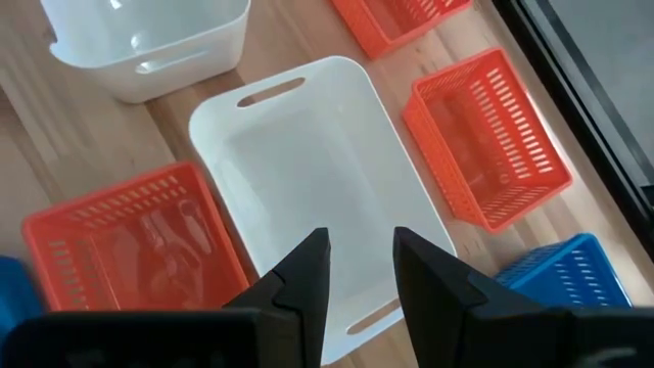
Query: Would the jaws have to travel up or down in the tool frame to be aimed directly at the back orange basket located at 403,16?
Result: Up
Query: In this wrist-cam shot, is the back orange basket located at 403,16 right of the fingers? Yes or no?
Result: Yes
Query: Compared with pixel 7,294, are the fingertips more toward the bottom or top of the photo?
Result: Top
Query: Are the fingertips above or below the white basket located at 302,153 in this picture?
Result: Below
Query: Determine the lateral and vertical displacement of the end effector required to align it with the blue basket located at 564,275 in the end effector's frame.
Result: Right: 23 centimetres / down: 15 centimetres
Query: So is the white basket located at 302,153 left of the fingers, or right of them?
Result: Left
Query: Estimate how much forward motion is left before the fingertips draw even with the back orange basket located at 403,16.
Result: Roughly 31 centimetres
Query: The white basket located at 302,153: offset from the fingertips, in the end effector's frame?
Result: Left: 4 centimetres / down: 3 centimetres / forward: 21 centimetres
